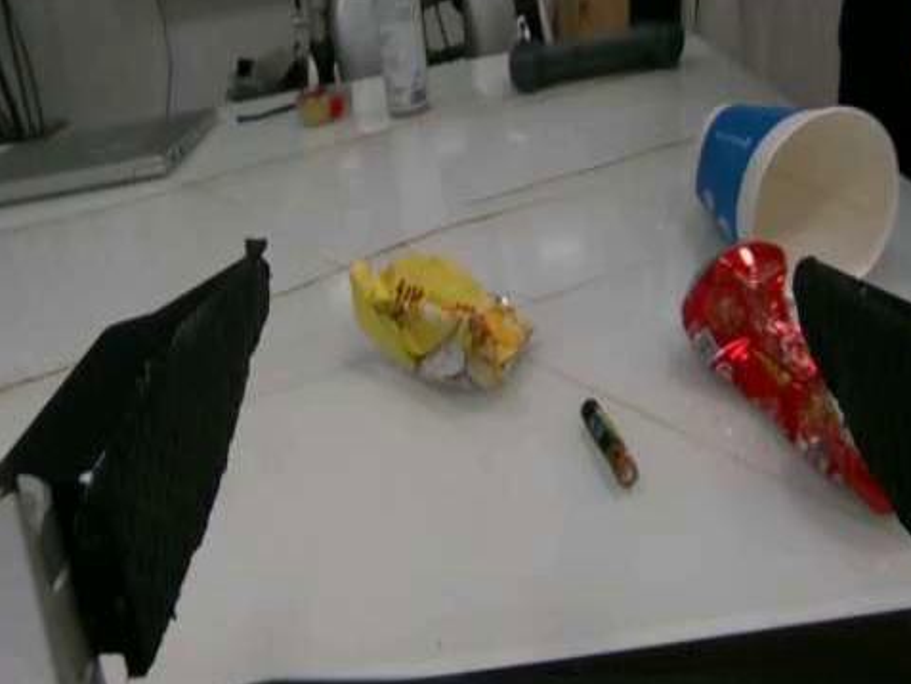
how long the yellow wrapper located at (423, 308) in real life 0.101 m.
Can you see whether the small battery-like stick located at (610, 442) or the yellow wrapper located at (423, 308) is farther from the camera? The yellow wrapper.
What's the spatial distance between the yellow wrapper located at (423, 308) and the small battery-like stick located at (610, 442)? 0.108 m.
